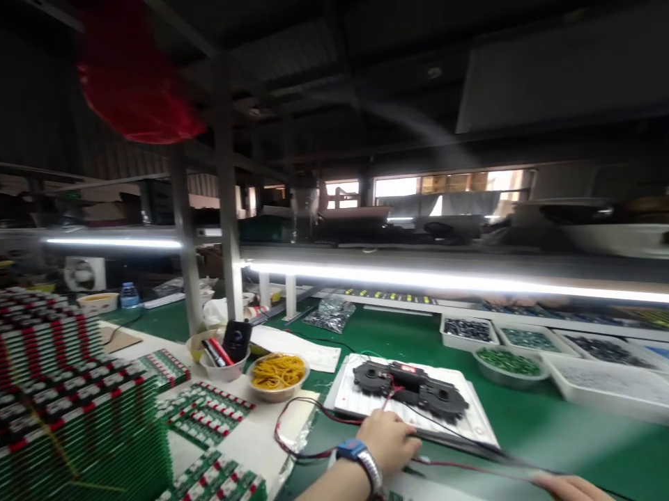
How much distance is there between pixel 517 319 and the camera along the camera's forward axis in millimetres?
833

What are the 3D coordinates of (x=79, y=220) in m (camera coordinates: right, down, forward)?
(-0.993, -0.154, 0.790)

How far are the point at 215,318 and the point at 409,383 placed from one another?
22.65 inches

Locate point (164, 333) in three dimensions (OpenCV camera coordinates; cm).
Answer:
(-63.2, 40.9, 75.9)

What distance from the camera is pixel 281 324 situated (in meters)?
0.853

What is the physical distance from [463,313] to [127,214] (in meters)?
1.333

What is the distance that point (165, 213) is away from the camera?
0.664 m

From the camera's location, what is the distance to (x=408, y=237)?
474 mm

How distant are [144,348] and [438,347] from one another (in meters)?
0.946

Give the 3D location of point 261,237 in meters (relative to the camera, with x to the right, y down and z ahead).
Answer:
(-0.198, -0.049, 0.584)

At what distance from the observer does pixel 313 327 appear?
32.21 inches

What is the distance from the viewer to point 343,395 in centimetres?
47.0

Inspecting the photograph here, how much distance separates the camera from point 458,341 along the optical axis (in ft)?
2.275

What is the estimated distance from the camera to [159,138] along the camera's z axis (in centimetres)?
39.4

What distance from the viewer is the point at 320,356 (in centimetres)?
62.2
